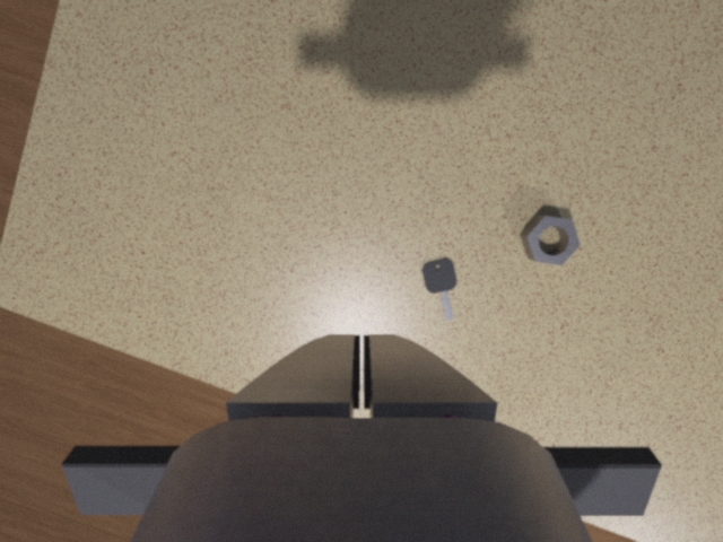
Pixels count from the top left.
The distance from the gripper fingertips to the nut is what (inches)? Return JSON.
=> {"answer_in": 11.7}
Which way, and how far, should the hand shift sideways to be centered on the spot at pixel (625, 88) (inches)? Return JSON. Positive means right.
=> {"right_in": 8.5}
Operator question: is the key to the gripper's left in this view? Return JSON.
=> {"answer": false}
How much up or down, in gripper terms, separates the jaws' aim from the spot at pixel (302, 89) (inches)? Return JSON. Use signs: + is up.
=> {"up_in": 2.4}
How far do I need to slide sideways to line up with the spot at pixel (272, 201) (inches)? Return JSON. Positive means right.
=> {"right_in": -3.1}
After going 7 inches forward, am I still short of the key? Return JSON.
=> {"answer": true}
